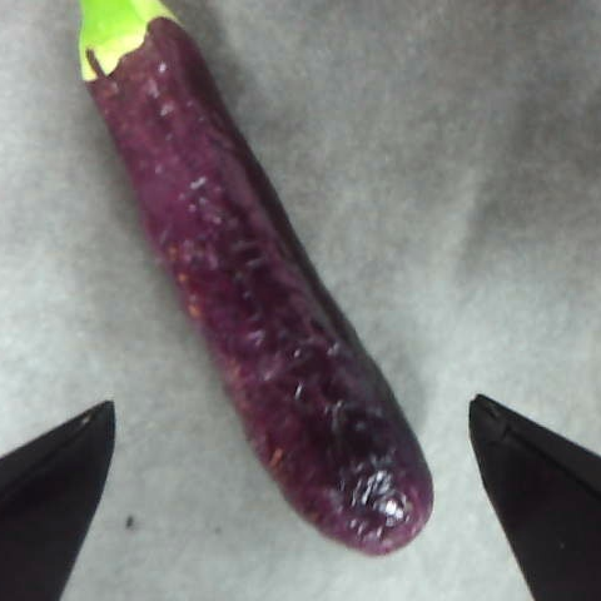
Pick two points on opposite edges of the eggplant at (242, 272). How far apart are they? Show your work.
Physical size ≈ 3.4 cm
Edge pixels: (184, 304), (299, 242)
Apparent size = √((299 − 184)² + (304 − 242)²) = 131 px
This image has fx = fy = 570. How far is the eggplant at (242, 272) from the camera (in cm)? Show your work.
Depth = focal length × physical size / apparent size = 570 × 3.4 / 131 = 14.8 cm
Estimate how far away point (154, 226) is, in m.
0.145
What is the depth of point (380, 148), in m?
0.168
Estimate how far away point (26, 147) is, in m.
0.164
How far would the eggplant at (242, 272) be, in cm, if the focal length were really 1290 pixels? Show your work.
Depth = focal length × physical size / apparent size = 1290 × 3.4 / 131 = 33.5 cm
